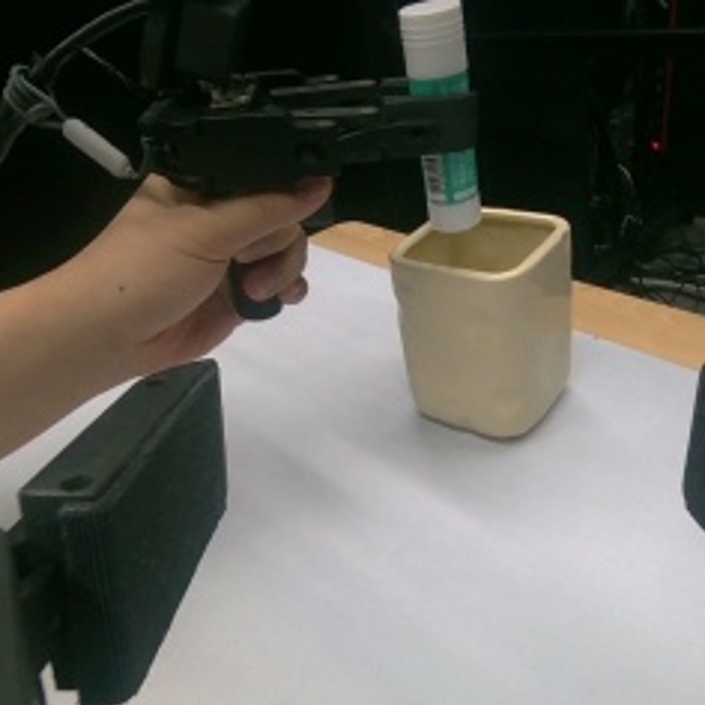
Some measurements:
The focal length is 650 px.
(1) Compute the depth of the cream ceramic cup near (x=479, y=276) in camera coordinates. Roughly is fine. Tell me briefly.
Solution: About 0.31m.
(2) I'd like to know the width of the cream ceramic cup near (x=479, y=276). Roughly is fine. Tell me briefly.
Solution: The cream ceramic cup near (x=479, y=276): about 0.09m.
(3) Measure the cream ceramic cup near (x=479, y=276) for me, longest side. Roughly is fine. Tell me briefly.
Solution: 0.13m or so.
